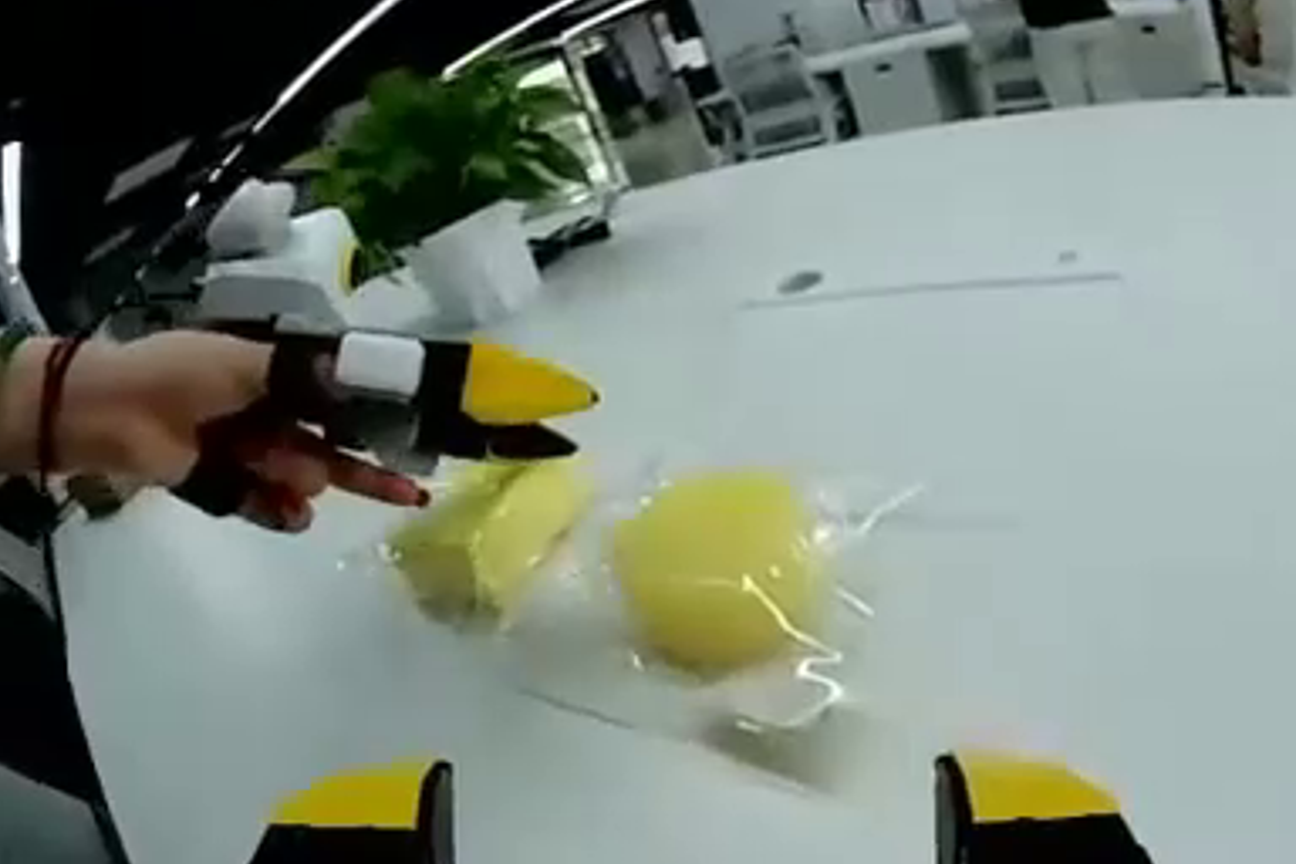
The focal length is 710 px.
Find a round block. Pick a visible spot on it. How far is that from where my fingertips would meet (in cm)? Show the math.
Where the fingertips would meet: pixel (751, 746), depth ≈ 12.8 cm
Round block: pixel (723, 568), depth ≈ 24.6 cm
Ahead = object depth - fingertip depth = 24.6 - 12.8 = 11.8 cm
Right of the fingertips ≈ 0.0 cm
Down from the fingertips ≈ -1.6 cm
Straight-line distance = √(ahead² + right² + down²) = √(11.8² + 0.0² + (-1.6)²) = 11.9 cm
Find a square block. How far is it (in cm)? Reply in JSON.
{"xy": [480, 534], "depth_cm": 33.5}
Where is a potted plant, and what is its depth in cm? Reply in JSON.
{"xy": [437, 163], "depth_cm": 71.7}
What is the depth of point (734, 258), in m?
0.682
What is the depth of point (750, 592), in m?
0.239
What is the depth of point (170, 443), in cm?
23.7
